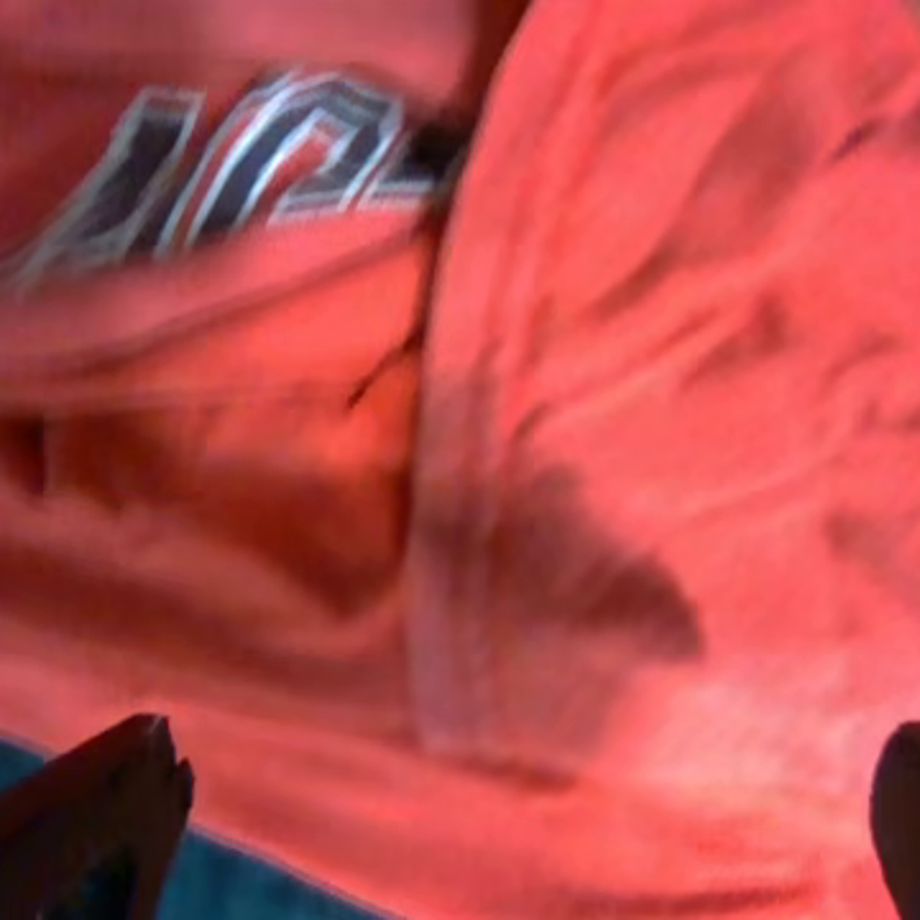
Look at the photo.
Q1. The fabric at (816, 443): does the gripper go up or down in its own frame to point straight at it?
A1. up

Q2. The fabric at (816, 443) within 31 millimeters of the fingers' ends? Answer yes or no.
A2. no

